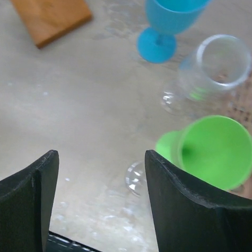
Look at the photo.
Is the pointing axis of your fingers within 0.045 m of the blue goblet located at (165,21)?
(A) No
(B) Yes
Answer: A
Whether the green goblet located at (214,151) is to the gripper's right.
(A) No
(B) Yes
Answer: B
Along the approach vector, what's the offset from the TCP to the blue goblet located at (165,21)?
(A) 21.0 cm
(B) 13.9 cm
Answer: A
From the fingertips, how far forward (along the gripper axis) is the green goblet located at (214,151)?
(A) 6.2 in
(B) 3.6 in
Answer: B
